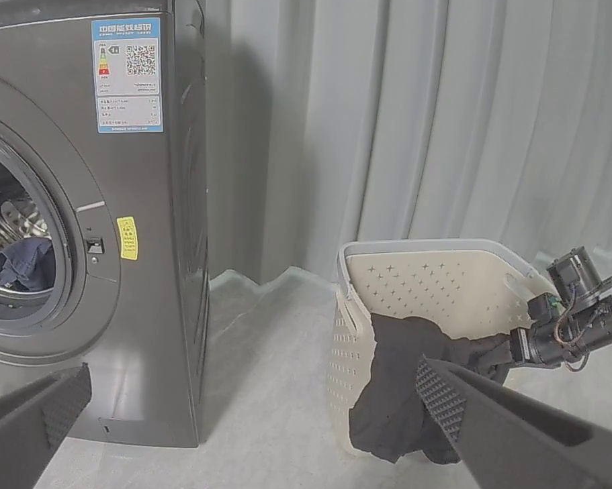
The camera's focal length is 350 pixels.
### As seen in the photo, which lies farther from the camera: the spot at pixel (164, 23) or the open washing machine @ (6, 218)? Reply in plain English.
The open washing machine @ (6, 218).

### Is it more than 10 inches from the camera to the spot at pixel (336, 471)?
yes

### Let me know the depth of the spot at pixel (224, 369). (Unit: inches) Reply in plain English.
Close to 31.5 inches.

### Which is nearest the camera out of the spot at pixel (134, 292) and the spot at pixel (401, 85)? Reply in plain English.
The spot at pixel (134, 292) is closer to the camera.

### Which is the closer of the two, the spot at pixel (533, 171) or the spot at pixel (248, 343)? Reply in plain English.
The spot at pixel (248, 343) is closer.

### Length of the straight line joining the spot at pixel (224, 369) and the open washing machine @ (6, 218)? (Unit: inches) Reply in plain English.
Around 24.6 inches.

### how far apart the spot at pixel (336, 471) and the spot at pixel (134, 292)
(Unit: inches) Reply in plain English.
approx 20.2 inches

